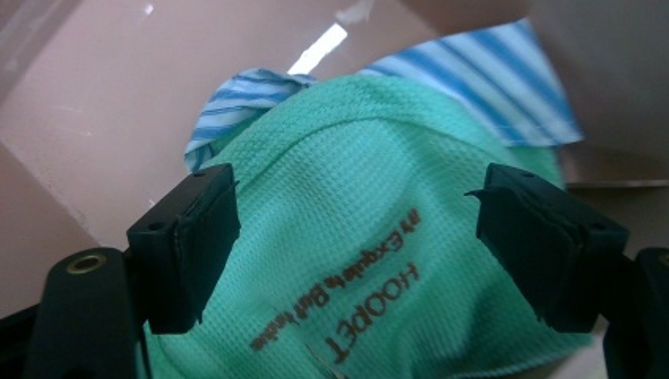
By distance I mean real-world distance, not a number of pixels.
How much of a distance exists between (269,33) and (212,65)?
30mm

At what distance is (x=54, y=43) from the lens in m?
0.166

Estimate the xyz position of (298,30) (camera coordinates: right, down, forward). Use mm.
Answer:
(-16, -72, 154)

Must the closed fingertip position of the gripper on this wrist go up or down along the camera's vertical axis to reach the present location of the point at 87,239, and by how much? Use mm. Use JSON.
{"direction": "down", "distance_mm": 21}

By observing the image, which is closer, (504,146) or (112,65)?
(504,146)

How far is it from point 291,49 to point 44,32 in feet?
0.403

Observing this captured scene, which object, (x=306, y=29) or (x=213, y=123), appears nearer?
(x=213, y=123)

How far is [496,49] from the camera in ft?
0.352

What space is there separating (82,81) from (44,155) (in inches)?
1.62

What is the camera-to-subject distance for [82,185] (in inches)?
6.51

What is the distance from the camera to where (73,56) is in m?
0.165

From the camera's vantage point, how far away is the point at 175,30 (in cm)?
16.0

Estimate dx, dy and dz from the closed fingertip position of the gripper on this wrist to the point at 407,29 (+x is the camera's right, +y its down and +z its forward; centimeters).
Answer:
(2.2, -7.2, 3.8)

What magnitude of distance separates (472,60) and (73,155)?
0.599ft

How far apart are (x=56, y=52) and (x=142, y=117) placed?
56 mm

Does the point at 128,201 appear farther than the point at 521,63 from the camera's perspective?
Yes

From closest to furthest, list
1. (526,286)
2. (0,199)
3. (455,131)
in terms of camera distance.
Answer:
1. (526,286)
2. (455,131)
3. (0,199)

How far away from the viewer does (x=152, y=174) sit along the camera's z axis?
0.161m

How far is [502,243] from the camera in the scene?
89 mm

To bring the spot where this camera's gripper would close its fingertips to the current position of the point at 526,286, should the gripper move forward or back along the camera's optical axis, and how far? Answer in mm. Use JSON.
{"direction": "back", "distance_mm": 32}

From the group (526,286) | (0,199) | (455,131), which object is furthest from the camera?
(0,199)

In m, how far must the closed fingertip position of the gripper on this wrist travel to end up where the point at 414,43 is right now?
0.080

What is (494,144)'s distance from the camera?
10.4cm

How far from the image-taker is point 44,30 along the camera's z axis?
166 millimetres

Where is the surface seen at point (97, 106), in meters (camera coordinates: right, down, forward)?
(-0.115, -0.040, 0.164)

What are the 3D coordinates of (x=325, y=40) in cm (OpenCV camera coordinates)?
(-0.4, -6.7, 15.3)

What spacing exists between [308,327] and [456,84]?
0.088 metres
